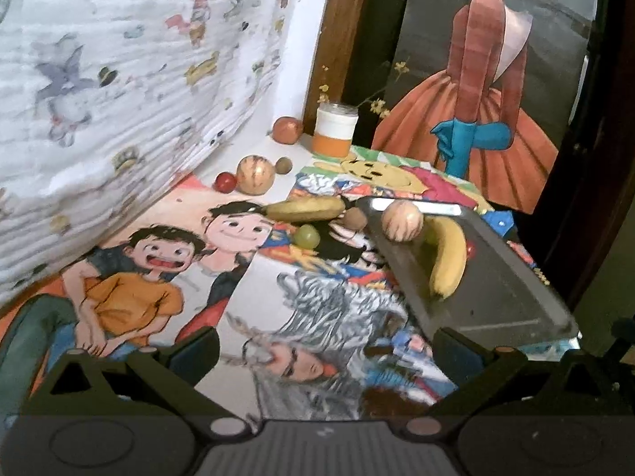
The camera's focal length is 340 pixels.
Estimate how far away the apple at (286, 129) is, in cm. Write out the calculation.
Real size ≈ 6.5 cm
Edge pixels: (272, 127), (302, 133)
Size in the image = √((302 − 272)² + (133 − 127)²) = 31 px
Depth = focal length × real size / size in the image = 340 × 6.5 / 31 = 71.3 cm
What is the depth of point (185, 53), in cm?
25.9
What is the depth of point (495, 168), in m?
0.934
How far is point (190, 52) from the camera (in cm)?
26.7
